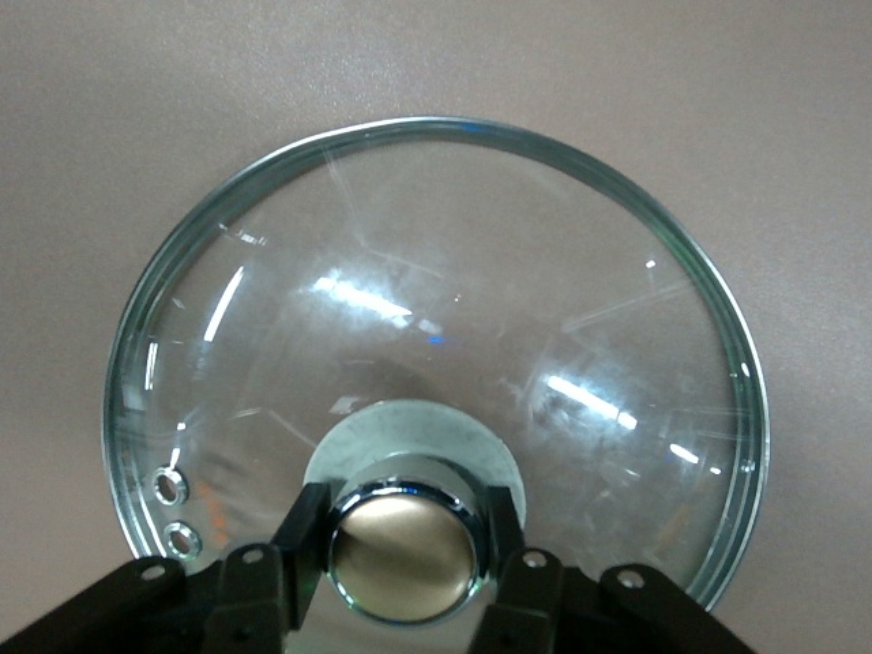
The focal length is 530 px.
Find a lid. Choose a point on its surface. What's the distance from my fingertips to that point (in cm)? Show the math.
Where the fingertips would meet: pixel (407, 532), depth ≈ 16.4 cm
Lid: pixel (458, 265), depth ≈ 18.1 cm
Ahead = object depth - fingertip depth = 18.1 - 16.4 = 1.7 cm
Right of the fingertips ≈ 1.7 cm
Down from the fingertips ≈ -8.5 cm
Total distance = sqrt(ahead^2 + right^2 + down^2) = sqrt(1.7^2 + 1.7^2 + (-8.5)^2) = 8.8 cm
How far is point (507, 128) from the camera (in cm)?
17.8
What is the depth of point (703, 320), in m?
0.175
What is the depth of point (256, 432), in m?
0.198
